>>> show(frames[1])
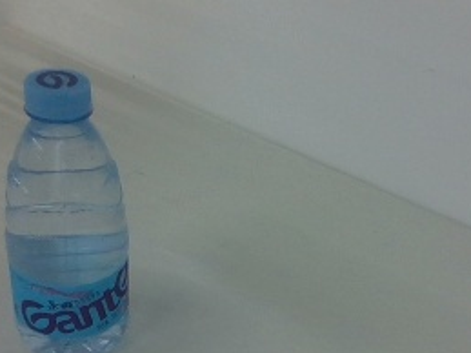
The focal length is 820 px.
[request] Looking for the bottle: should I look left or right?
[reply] Left.
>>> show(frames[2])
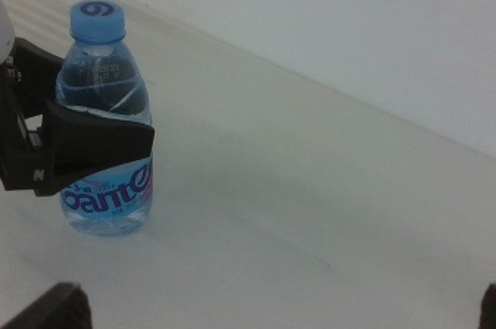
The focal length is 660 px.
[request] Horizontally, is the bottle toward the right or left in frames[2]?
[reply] Left.
